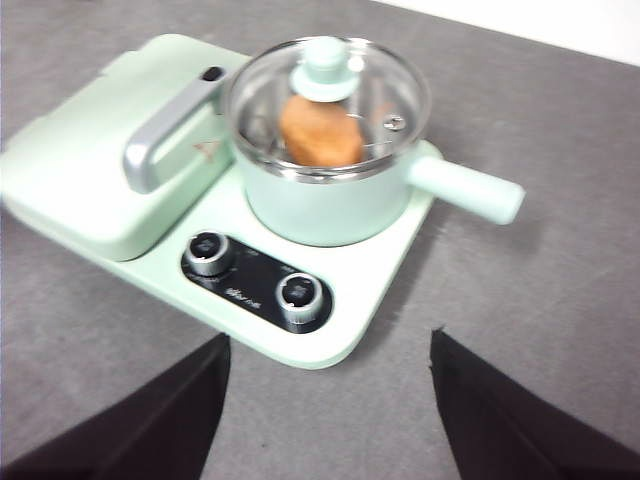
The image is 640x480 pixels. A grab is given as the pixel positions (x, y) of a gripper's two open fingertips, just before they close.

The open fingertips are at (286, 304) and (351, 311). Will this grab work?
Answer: No

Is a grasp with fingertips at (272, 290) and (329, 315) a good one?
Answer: Yes

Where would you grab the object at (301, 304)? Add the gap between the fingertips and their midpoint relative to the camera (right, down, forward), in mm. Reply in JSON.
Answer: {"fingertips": [[265, 306], [336, 298]], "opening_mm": 55, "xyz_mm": [-21, 49, 344]}

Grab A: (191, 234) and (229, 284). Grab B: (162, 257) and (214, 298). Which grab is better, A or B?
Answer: A

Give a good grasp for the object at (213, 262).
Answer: [[186, 238], [236, 279]]

